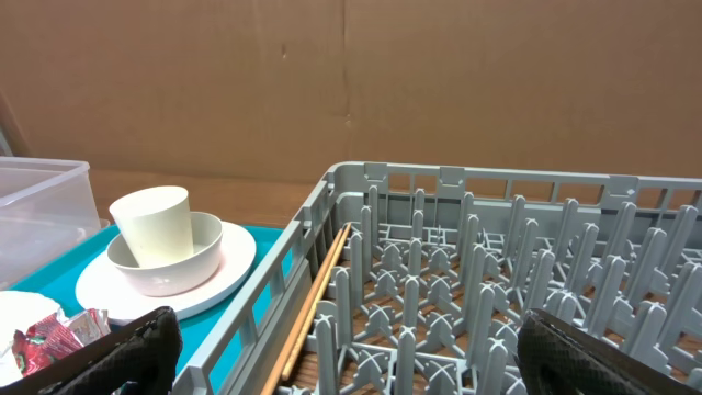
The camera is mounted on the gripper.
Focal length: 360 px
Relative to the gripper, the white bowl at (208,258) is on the left.
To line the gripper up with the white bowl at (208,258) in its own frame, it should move 150 mm left and 147 mm down.
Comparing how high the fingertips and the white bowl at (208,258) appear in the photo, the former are lower.
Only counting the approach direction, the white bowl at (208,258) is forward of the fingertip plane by 245 mm.
